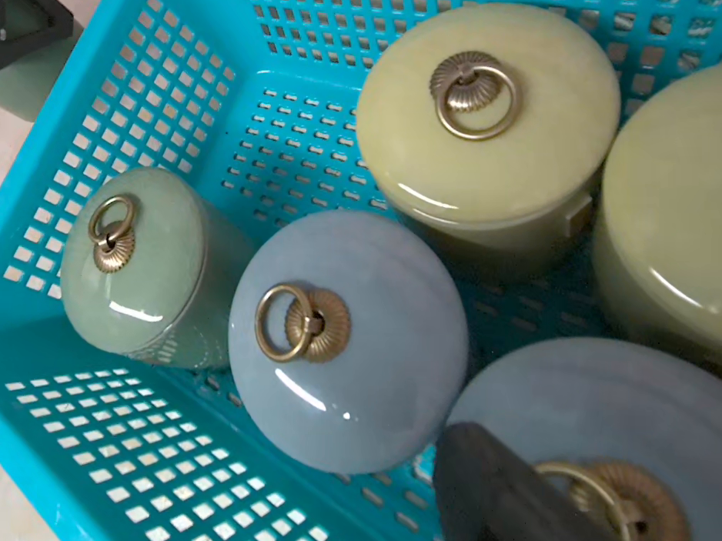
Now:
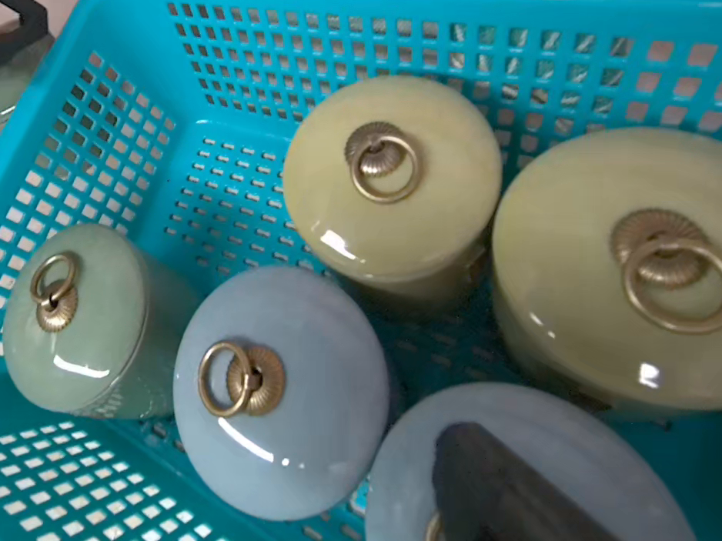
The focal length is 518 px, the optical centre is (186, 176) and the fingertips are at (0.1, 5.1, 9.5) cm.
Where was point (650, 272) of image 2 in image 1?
out of view
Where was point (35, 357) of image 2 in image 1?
[92, 300]
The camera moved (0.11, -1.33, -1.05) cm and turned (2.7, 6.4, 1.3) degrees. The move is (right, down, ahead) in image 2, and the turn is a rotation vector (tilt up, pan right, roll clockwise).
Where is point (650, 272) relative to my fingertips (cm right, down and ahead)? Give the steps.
In image 1: out of view, so can't triangulate
Depth ≈ 14.2 cm
Right of the camera ≈ 12.8 cm
Down from the camera ≈ 2.5 cm
Offset = (right, down, depth) - fingertips = (12.8, 2.5, 14.2) - (0.1, 5.1, 9.5) = (12.7, -2.6, 4.7) cm
Is that point where the fingertips would close? no
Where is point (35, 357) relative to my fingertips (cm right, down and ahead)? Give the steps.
In image 1: (92, 300)
Lens distortion: small, but non-square pixels can throw off triangulation
Depth ≈ 22.6 cm
Right of the camera ≈ -6.6 cm
Down from the camera ≈ 7.4 cm
Offset = (right, down, depth) - fingertips = (-6.6, 7.4, 22.6) - (0.1, 5.1, 9.5) = (-6.7, 2.3, 13.1) cm
Is that point where the fingertips would close? no
